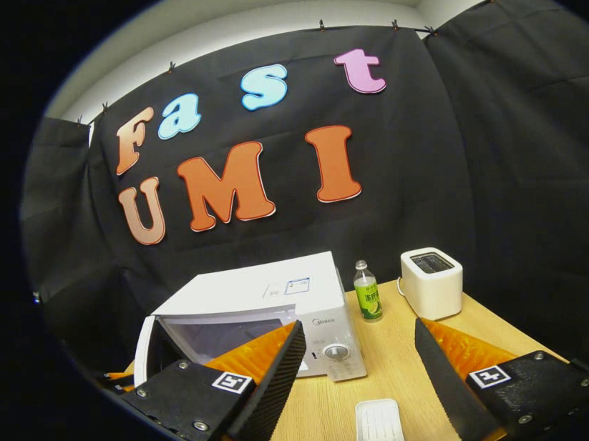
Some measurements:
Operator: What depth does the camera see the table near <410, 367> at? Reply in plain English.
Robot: From where the picture was taken, the table near <410, 367> is about 32.3cm away.
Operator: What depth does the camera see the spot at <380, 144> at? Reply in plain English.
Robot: From where the picture was taken, the spot at <380, 144> is about 78.5cm away.
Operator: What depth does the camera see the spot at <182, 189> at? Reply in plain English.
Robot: From where the picture was taken, the spot at <182, 189> is about 84.6cm away.
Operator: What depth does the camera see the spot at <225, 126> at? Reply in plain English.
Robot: From where the picture was taken, the spot at <225, 126> is about 79.5cm away.
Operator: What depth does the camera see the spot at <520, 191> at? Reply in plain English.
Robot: From where the picture was taken, the spot at <520, 191> is about 49.7cm away.
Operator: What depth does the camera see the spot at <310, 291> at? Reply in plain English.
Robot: From where the picture was taken, the spot at <310, 291> is about 37.9cm away.
